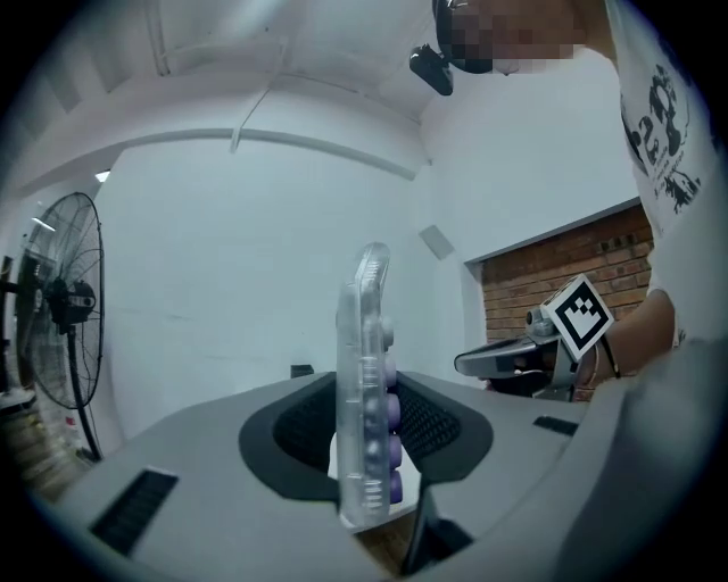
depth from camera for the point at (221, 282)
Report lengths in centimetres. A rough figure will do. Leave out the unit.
64
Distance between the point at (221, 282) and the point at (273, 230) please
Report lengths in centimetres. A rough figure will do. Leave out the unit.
35
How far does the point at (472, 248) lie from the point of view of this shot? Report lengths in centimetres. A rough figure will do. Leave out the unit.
97
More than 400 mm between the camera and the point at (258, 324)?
yes
